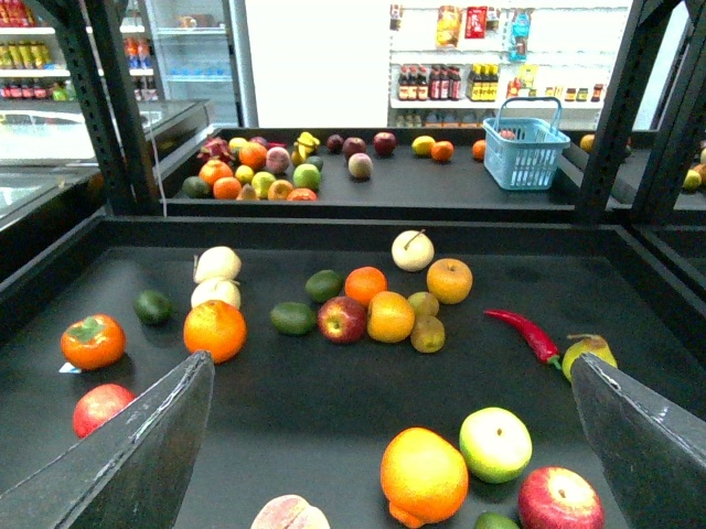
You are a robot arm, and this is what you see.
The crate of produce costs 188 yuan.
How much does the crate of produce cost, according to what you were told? 188 yuan
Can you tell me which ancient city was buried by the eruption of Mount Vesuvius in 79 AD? Pompeii
The chili pepper at (528, 334): more than 40 centimetres from the lens or not? (yes/no) yes
From this vantage point, how far off is the central fruit group at (381, 303), in cm? 72.9 centimetres
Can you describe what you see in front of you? A dark display surface in a shop-like setting holds scattered fruits and vegetables, with a basket and stocked shelves in the background.
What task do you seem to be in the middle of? Picking or sorting produce
The persimmon at (94, 341) is how far from the camera, in cm? 66.1 centimetres
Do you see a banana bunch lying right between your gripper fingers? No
